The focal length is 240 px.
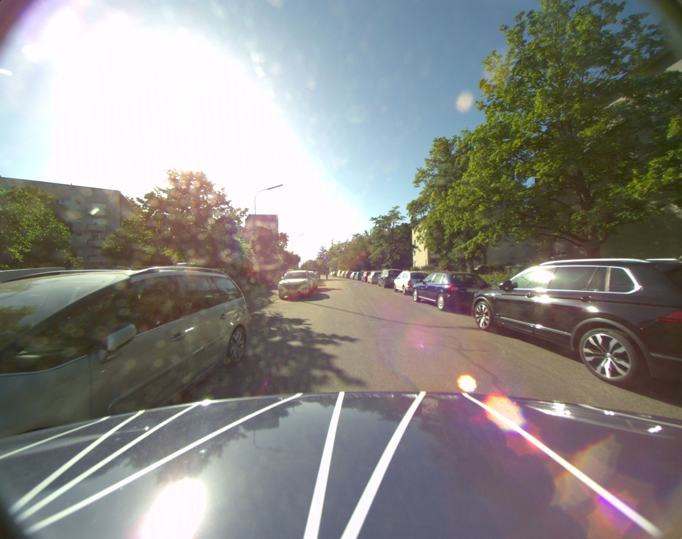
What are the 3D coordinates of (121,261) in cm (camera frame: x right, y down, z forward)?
(-3089, -142, 3353)

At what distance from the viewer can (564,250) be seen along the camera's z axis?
20.0m

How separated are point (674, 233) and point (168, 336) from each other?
75.2ft

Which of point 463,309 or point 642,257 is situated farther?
point 642,257

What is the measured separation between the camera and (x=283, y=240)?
29.6 m

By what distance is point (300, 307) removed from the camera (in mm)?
11142

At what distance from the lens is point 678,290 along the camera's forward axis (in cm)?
262

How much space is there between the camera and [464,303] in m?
7.91

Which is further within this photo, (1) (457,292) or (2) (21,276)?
(2) (21,276)

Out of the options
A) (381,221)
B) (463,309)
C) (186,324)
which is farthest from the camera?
(381,221)

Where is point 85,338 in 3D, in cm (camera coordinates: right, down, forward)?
(-197, 51, 184)

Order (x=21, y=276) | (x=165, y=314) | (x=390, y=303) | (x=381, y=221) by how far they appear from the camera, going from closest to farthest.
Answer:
(x=165, y=314) → (x=390, y=303) → (x=21, y=276) → (x=381, y=221)

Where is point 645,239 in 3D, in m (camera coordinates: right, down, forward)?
(18.28, -1.94, 14.44)

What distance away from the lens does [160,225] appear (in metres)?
13.1

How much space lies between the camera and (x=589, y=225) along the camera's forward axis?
13.5 metres

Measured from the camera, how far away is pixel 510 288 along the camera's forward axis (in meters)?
4.90

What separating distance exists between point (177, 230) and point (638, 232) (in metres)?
26.9

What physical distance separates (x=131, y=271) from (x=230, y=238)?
8.33m

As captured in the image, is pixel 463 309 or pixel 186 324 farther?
pixel 463 309

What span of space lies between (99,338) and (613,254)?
81.6 ft

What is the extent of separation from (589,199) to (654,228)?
526cm

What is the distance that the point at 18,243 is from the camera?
664 inches

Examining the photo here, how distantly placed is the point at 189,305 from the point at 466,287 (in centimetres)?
777
